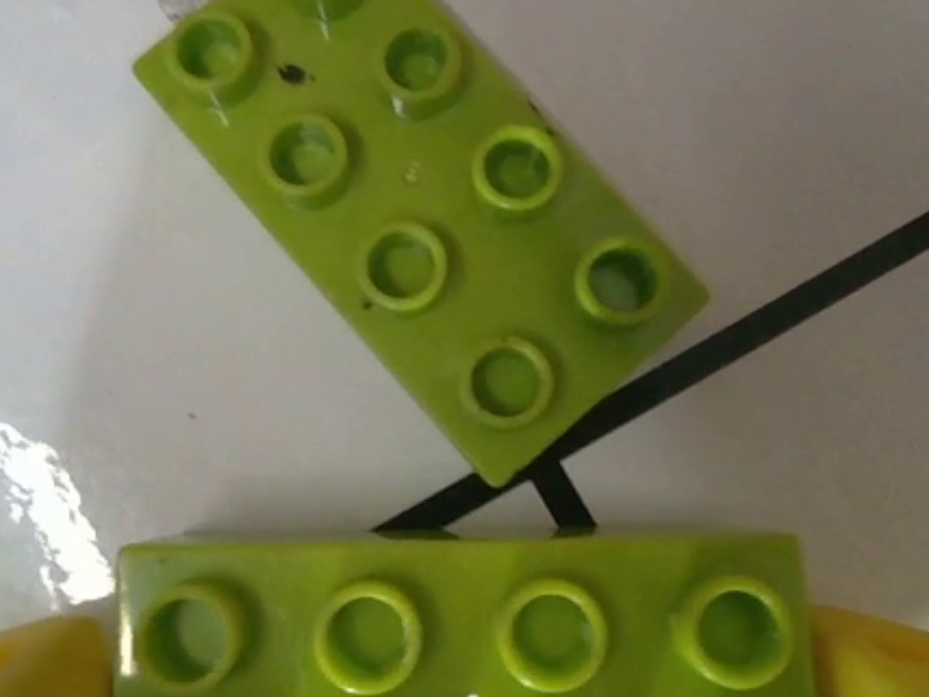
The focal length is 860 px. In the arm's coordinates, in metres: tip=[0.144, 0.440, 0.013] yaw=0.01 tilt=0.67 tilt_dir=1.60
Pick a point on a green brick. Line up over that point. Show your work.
Green brick: pixel (461, 672)
Where the gripper would land: (435, 660)
Gap right in the image ≈ 0.002 m
Gap up in the image ≈ 0.001 m
Image right, in the arm's axes = (cos(yaw), sin(yaw)) = (cos(0.01), sin(0.01)) = (1.000, 0.010)
Image up, in the arm's axes = (-sin(yaw), cos(yaw)) = (-0.010, 1.000)
Move = gap right × image right + gap up × image up = 0.002 × (1.000, 0.010) + 0.001 × (-0.010, 1.000) = (0.002, 0.001) m
Target = tip + move = (0.144, 0.440) + (0.002, 0.001) = (0.146, 0.441) m
Length of the move = √(0.002² + 0.001²) = 0.002 m
Lined up before moving (within 0.02 m)? 0.002 < 0.02, so yes
